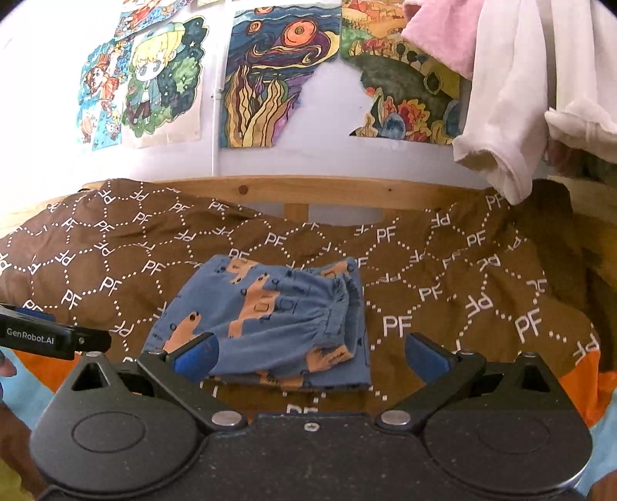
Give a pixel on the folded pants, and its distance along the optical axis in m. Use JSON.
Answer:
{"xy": [277, 320], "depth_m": 0.288}

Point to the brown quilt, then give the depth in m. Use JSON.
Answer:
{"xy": [443, 293], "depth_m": 0.330}

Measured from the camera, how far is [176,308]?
302 mm

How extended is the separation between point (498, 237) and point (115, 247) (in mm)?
604

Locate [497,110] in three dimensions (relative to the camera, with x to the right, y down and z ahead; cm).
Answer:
(21.4, -17.8, 24.6)

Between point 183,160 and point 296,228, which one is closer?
point 296,228

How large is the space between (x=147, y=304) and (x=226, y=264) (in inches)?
5.10

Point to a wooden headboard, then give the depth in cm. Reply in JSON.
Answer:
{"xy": [308, 190], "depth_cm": 54.8}

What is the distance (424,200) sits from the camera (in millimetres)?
512

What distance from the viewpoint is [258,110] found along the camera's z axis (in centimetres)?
56.6

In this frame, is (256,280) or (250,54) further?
(250,54)

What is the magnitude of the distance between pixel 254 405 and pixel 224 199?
43.5cm

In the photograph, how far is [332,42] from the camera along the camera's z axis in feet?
1.62

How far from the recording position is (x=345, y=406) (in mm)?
251

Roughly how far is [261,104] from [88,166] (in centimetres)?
59.6

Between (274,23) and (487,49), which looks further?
(274,23)

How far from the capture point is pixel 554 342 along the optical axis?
0.20 m

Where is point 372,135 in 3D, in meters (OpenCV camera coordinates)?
(0.127, -0.275, 0.558)

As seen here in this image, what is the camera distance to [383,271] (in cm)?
41.4

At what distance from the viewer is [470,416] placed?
0.05 m
